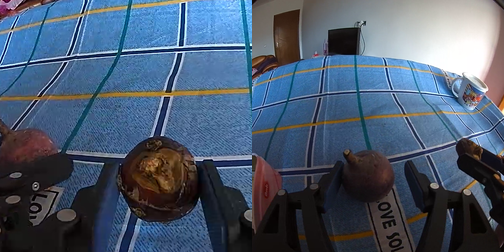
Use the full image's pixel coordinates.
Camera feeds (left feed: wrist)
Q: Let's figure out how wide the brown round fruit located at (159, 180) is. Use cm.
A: 3.5
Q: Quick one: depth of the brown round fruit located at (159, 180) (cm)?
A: 10.5
